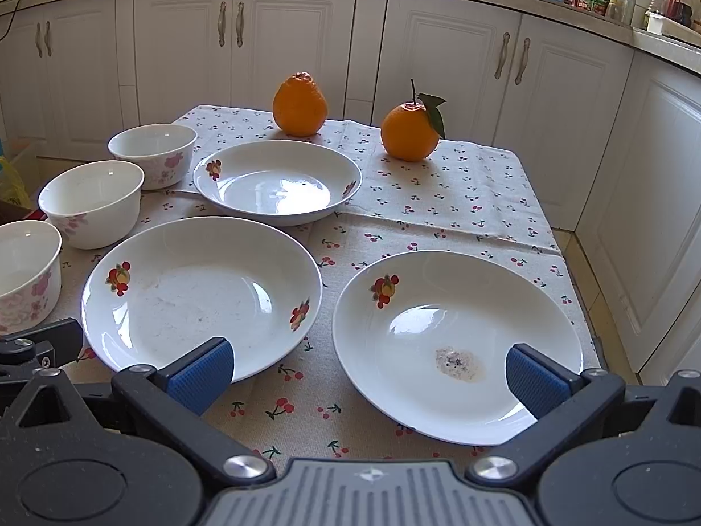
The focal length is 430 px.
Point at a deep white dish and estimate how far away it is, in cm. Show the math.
Pixel: (276, 183)
Edge pixels: (195, 183), (360, 183)
Apparent size = 360 − 195 = 165 px
Physical size ≈ 17.5 cm
Distance = focal length × physical size ÷ apparent size = 430 × 17.5 ÷ 165 = 45.6 cm
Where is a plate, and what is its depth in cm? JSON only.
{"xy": [191, 281], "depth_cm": 32.4}
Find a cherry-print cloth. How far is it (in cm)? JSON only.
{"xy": [469, 198], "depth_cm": 52.3}
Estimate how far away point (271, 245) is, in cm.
34.5
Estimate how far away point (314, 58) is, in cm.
115.5
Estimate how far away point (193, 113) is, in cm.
64.9
